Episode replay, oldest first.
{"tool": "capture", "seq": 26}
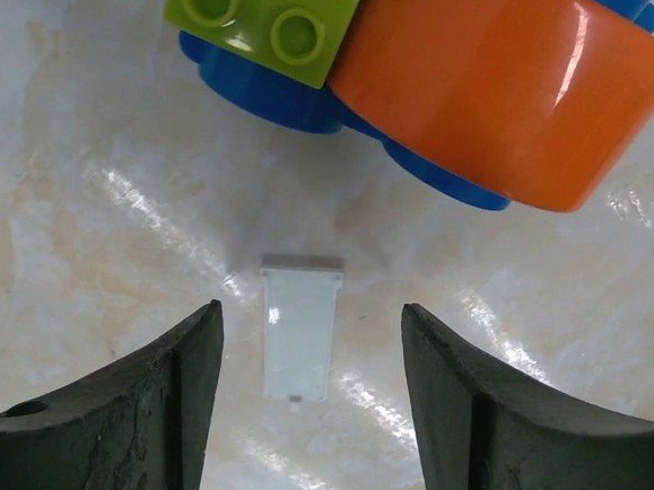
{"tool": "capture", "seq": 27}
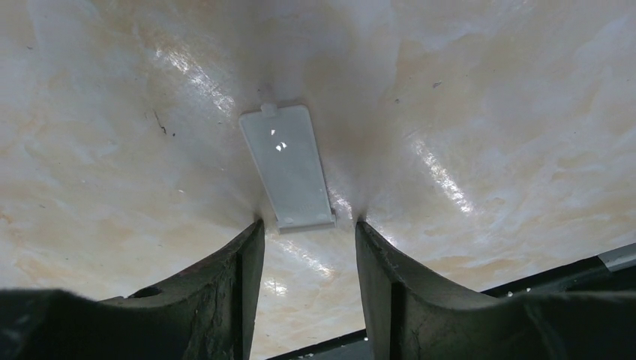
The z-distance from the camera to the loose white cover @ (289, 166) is 5 inches.
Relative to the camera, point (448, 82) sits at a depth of 4 inches.
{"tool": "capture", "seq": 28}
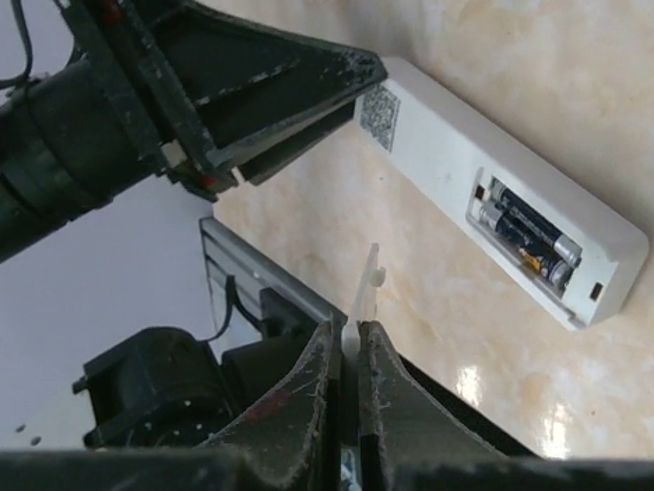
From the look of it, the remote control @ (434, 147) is 9 inches from the camera.
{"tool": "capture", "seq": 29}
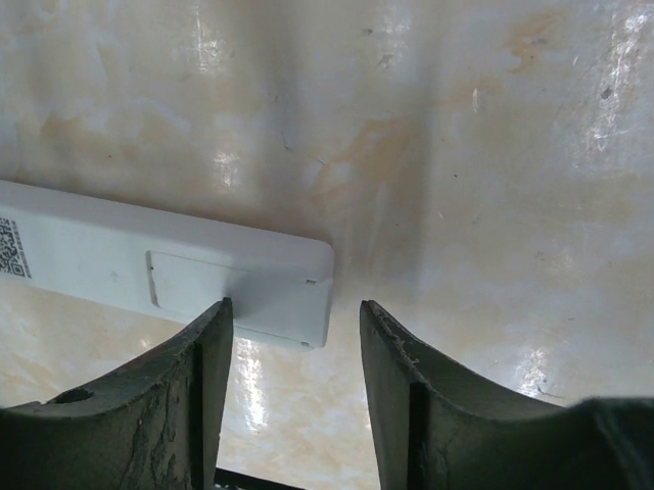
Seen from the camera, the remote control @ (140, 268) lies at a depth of 6 inches.
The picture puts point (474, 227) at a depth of 5 inches.
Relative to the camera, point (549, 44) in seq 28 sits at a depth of 8 inches.
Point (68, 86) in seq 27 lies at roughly 4 inches from the camera.
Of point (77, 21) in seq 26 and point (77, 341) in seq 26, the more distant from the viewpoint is point (77, 341) in seq 26.
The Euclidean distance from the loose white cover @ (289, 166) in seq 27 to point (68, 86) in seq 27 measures 3 inches.
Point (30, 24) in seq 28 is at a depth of 23 inches.
